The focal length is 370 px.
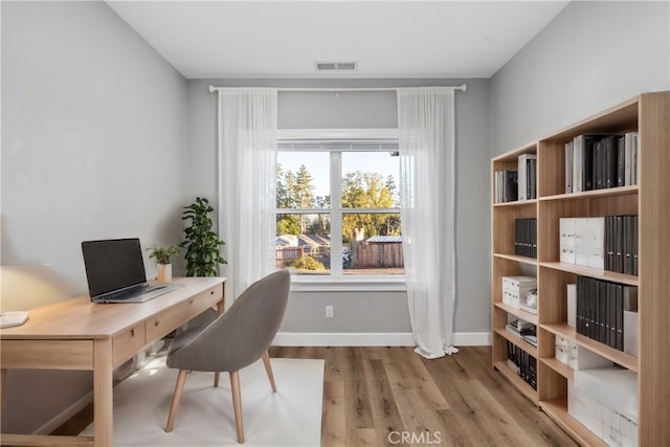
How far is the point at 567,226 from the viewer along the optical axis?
2.15m

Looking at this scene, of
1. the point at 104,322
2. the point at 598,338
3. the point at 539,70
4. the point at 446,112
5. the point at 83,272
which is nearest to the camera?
the point at 104,322

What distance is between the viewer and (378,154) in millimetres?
3682

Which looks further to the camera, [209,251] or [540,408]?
[209,251]

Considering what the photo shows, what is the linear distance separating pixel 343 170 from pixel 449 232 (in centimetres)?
119

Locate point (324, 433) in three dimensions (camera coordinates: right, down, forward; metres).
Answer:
(-0.06, 1.16, 2.03)

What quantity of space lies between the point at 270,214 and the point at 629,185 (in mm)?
2629

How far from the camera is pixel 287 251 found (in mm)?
3719

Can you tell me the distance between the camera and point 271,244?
11.3 ft

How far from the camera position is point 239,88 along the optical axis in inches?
136

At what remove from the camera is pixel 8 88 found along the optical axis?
5.60 ft

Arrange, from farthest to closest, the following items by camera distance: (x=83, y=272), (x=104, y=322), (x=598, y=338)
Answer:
(x=83, y=272) > (x=598, y=338) > (x=104, y=322)

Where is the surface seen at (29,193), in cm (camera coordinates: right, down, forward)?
(-151, -15, 183)

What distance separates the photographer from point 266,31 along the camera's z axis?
2688mm

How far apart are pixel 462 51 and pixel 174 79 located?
2.49 m

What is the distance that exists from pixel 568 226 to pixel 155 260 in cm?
295

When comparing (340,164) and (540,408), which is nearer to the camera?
(540,408)

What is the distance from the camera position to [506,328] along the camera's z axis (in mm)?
2867

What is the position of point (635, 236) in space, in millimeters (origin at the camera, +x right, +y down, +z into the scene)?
(1330, 55, 1629)

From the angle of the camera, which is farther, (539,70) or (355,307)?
(355,307)

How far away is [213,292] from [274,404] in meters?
0.91

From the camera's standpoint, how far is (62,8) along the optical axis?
202 centimetres

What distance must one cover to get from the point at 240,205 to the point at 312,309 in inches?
47.4
